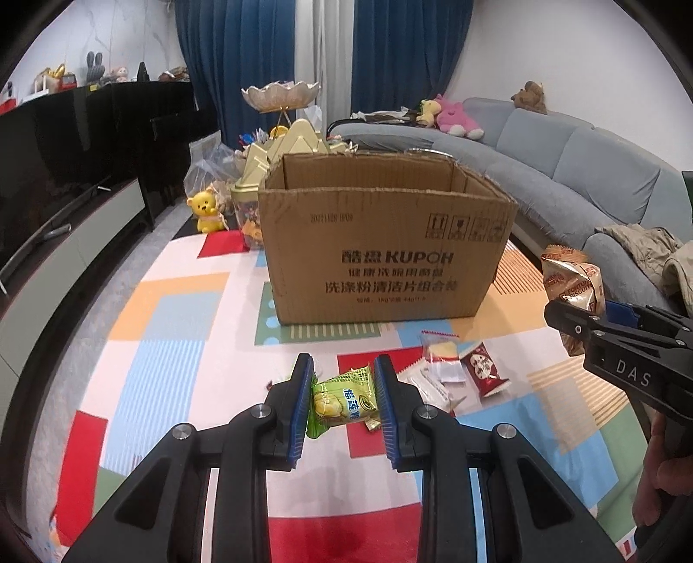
true distance the patterned table at pixel (x=173, y=303) to the seemingly empty cardboard box at pixel (x=385, y=256) (mm) = 285
nearer to lens (the green snack packet at pixel (x=341, y=400) / the seemingly empty cardboard box at pixel (x=385, y=256)) = green snack packet
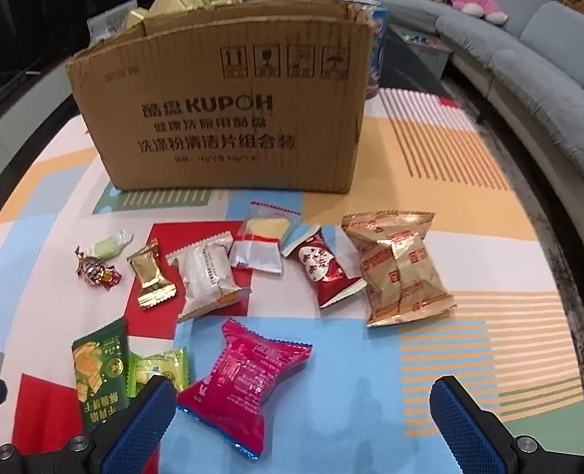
true distance the magenta packet at pixel (x=248, y=381) to the red packet at pixel (x=326, y=266) (mm) = 90
nearer to lens (the magenta packet at pixel (x=248, y=381) / the tan packet at pixel (x=399, y=268)) = magenta packet
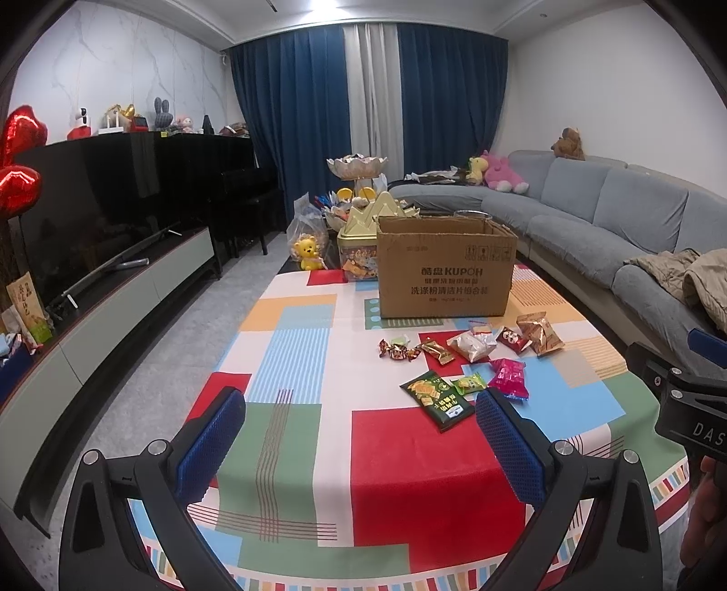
true distance the foil-wrapped candy at pixel (x=395, y=351) to the dark green packet at pixel (x=436, y=398) (mm) = 100
nearer to lens (the tabletop at pixel (x=409, y=477) / the foil-wrapped candy at pixel (x=395, y=351)) = tabletop
